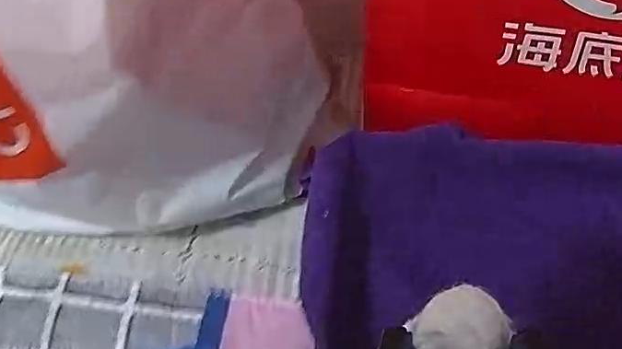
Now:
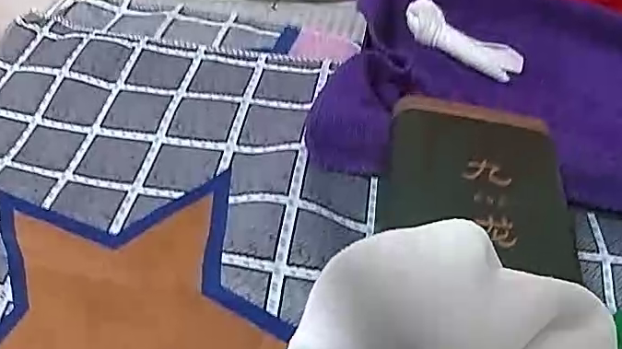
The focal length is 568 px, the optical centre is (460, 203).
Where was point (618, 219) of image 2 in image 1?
out of view
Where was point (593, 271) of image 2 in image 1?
out of view
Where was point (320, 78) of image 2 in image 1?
out of view
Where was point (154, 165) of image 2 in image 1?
out of view
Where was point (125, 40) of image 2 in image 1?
out of view
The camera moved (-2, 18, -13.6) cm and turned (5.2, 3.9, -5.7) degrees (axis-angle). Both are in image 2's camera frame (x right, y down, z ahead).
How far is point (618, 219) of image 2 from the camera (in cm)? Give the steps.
Same point in image 1: out of view, so can't triangulate
Depth ≈ 33.4 cm
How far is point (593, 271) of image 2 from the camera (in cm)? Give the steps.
Same point in image 1: out of view, so can't triangulate
Depth ≈ 30.2 cm
